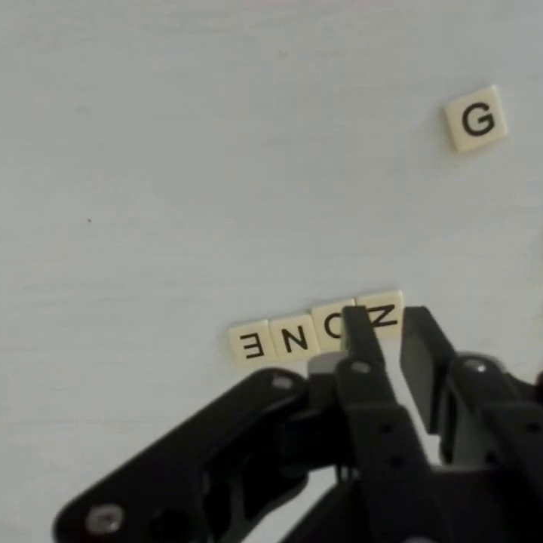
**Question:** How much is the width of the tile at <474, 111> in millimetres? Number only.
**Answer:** 19

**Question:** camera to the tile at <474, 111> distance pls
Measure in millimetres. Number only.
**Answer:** 201

